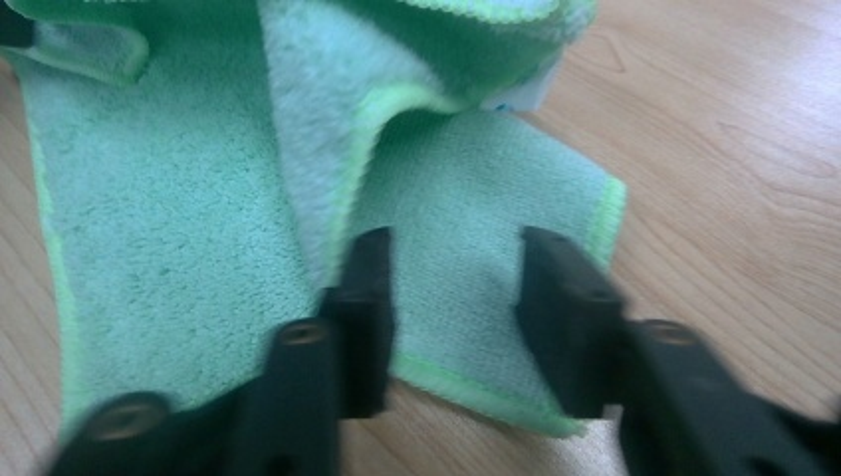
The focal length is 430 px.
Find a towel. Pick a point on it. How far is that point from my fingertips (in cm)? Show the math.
Where the fingertips would meet: at (453, 270), depth: about 11.2 cm
Towel: at (193, 235), depth: about 12.3 cm
Ahead = object depth - fingertip depth = 12.3 - 11.2 = 1.1 cm
Right of the fingertips: about -7.4 cm
Down from the fingertips: about -0.9 cm
Straight-line distance = sqrt(ahead^2 + right^2 + down^2) = sqrt(1.1^2 + (-7.4)^2 + (-0.9)^2) = 7.5 cm
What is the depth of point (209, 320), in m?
0.107
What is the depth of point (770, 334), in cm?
11.9
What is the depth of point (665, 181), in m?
0.141
